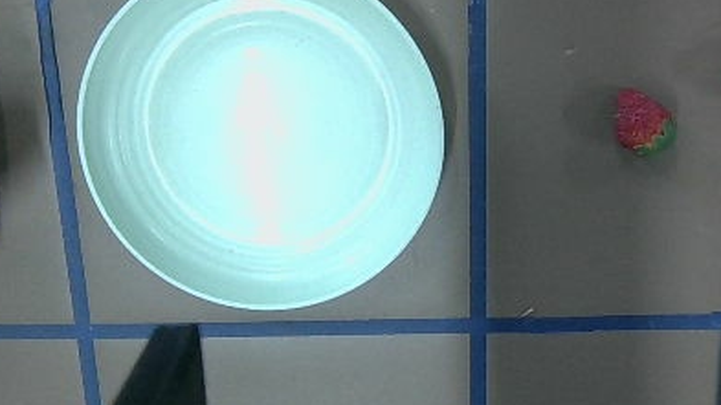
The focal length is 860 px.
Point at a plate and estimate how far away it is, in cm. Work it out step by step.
Pixel: (263, 121)
Opposite edges: (77, 131), (443, 131)
Span in pixels = 443 - 77 = 366 px
Actual span ~ 19.6 cm
Distance from the camera = focal length * actual span / span in pixels = 860 * 19.6 / 366 = 46.1 cm
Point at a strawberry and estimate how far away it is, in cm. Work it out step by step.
Pixel: (646, 127)
Opposite edges: (645, 94), (645, 154)
Span in pixels = 154 - 94 = 60 px
Actual span ~ 3.2 cm
Distance from the camera = focal length * actual span / span in pixels = 860 * 3.2 / 60 = 45.9 cm
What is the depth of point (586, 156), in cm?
48.3
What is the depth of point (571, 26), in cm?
46.5
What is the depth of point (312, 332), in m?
0.52
